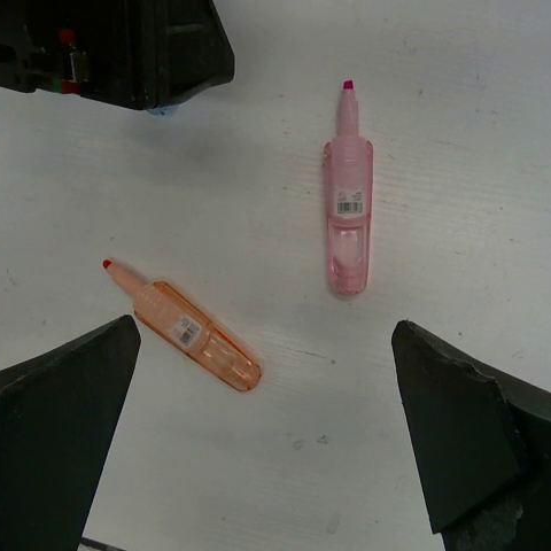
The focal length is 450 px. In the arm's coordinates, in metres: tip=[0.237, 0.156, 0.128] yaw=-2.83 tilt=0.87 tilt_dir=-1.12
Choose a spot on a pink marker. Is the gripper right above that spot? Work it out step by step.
Pink marker: pixel (349, 154)
Going straight down, the gripper lands at: (302, 305)
Offset right in the image ≈ 0.026 m
Offset up in the image ≈ 0.083 m
Image right, in the arm's axes = (cos(yaw), sin(yaw)) = (cos(-2.83), sin(-2.83)) = (-0.952, -0.307)
Image up, in the arm's axes = (-sin(yaw), cos(yaw)) = (0.307, -0.952)
Move = offset right · image right + offset up · image up = 0.026 · (-0.952, -0.307) + 0.083 · (0.307, -0.952) = (0.001, -0.087) m
Target = tip + move = (0.237, 0.156) + (0.001, -0.087) = (0.238, 0.069) m
Length of the move = √(0.001² + (-0.087)²) = 0.087 m
Lined up (within 0.02 m)? 0.087 ≥ 0.02, so no
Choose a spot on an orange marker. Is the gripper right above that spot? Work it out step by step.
Orange marker: pixel (163, 310)
Going straight down, the gripper lands at: (302, 305)
Offset right in the image ≈ -0.080 m
Offset up in the image ≈ -0.004 m
Image right, in the arm's axes = (cos(yaw), sin(yaw)) = (cos(-2.83), sin(-2.83)) = (-0.952, -0.307)
Image up, in the arm's axes = (-sin(yaw), cos(yaw)) = (0.307, -0.952)
Move = offset right · image right + offset up · image up = -0.080 · (-0.952, -0.307) + (-0.004) · (0.307, -0.952) = (0.075, 0.028) m
Target = tip + move = (0.237, 0.156) + (0.075, 0.028) = (0.312, 0.184) m
Length of the move = √(0.075² + 0.028²) = 0.080 m
Lined up (within 0.02 m)? 0.080 ≥ 0.02, so no
